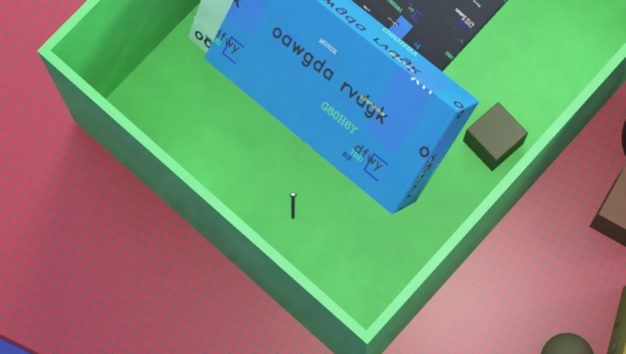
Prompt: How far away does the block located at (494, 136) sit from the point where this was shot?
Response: roughly 1.20 m

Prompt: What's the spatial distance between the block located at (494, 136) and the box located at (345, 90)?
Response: roughly 0.17 m

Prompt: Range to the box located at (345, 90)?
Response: roughly 1.08 m

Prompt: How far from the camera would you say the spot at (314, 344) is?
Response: roughly 1.20 m

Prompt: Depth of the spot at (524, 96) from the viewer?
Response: roughly 1.25 m

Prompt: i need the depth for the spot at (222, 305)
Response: roughly 1.21 m

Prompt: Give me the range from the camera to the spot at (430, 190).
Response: roughly 1.23 m

